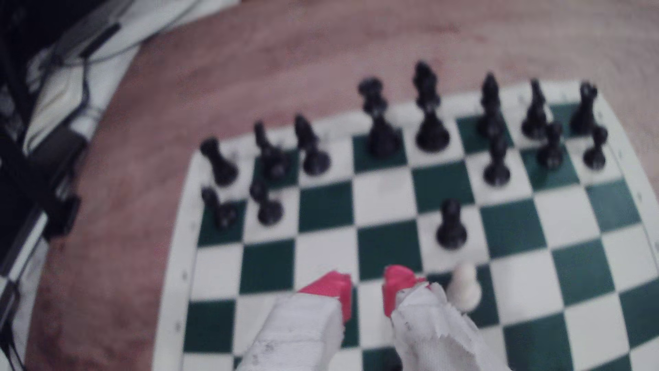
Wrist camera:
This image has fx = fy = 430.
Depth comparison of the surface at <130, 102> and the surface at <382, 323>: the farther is the surface at <130, 102>.
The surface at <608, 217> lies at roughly 21.4 cm from the camera.
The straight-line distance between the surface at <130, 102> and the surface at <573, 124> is 46.6 cm.
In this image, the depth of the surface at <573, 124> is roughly 25.4 cm.
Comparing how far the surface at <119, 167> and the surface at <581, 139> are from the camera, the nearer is the surface at <581, 139>.
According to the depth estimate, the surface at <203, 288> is 25.6 cm from the camera.
